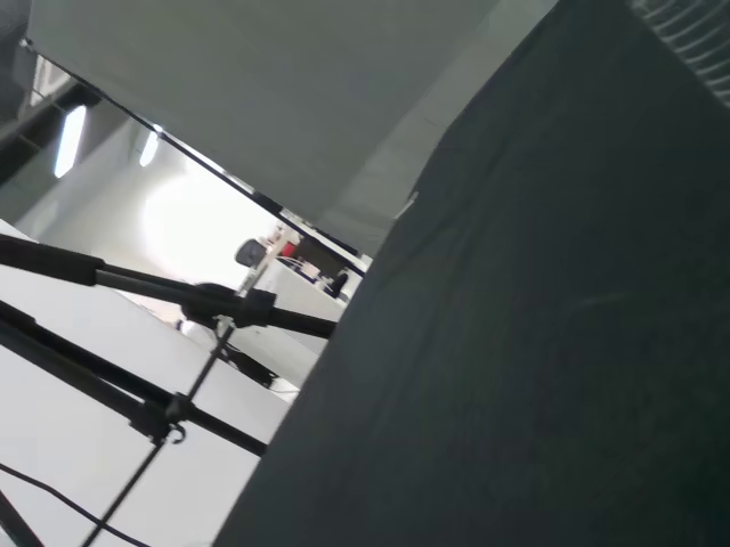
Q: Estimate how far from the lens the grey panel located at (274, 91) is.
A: 178 cm.
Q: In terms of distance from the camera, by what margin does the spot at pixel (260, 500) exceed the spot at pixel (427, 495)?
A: 23 cm.
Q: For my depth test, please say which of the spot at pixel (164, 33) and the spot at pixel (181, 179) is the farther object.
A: The spot at pixel (181, 179).
